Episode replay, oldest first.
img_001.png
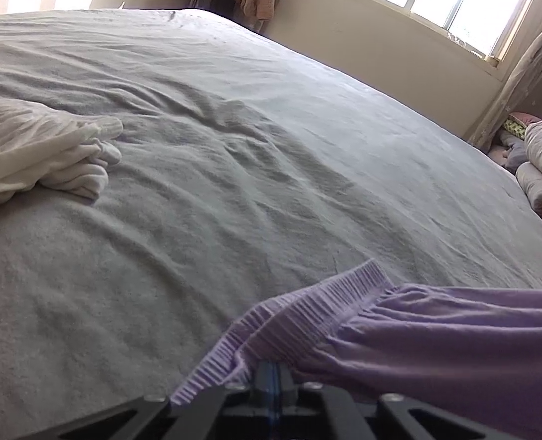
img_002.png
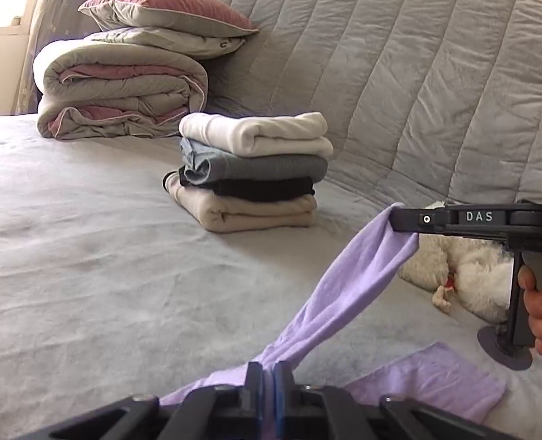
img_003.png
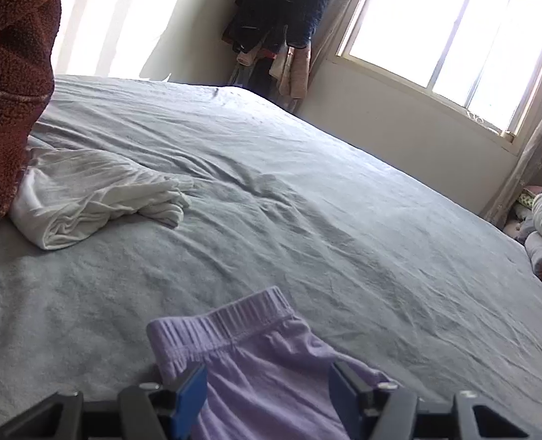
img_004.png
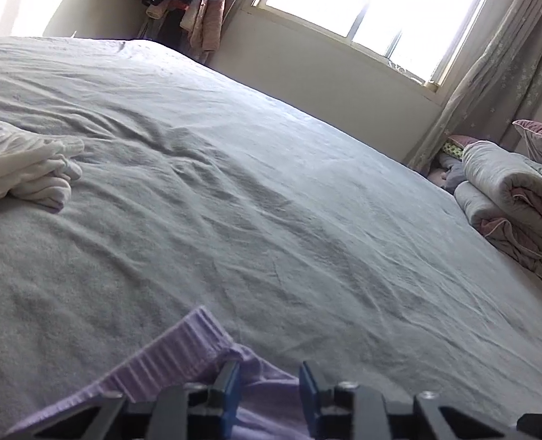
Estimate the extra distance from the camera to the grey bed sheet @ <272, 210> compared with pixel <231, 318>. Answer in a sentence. Measured from the camera, the grey bed sheet @ <272, 210> sits behind pixel <231, 318> by 17.5 cm.
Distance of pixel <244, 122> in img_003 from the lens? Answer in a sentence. The camera sees pixel <244, 122> in img_003 at a depth of 109.4 cm.
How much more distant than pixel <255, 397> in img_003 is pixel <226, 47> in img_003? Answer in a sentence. The depth of pixel <226, 47> in img_003 exceeds that of pixel <255, 397> in img_003 by 230.4 cm.
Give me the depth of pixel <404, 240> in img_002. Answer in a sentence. Pixel <404, 240> in img_002 is at a depth of 29.0 cm.
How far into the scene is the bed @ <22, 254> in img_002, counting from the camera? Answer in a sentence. The bed @ <22, 254> in img_002 lies at roughly 34.0 cm from the camera.
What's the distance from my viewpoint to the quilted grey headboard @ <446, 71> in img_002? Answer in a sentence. The quilted grey headboard @ <446, 71> in img_002 appears at a camera distance of 72.4 cm.
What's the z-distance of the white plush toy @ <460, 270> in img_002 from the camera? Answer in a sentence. From the lens, the white plush toy @ <460, 270> in img_002 is about 49.4 cm away.
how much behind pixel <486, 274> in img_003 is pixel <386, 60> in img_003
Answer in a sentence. How much farther pixel <386, 60> in img_003 is than pixel <486, 274> in img_003 from the camera: 182.1 cm.
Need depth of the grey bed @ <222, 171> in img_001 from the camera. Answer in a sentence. The camera sees the grey bed @ <222, 171> in img_001 at a depth of 29.4 cm.
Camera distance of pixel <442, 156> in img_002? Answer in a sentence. The depth of pixel <442, 156> in img_002 is 70.7 cm.
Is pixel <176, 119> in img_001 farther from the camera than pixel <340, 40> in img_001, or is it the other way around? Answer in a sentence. Of pixel <176, 119> in img_001 and pixel <340, 40> in img_001, the more distant from the viewpoint is pixel <340, 40> in img_001.
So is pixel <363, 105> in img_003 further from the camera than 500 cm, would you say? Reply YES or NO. NO
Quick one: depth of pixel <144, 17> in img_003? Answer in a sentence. Pixel <144, 17> in img_003 is at a depth of 173.1 cm.
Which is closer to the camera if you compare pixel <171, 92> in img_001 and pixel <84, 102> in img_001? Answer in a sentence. Weighing pixel <171, 92> in img_001 against pixel <84, 102> in img_001 for camera distance, the nearer is pixel <84, 102> in img_001.
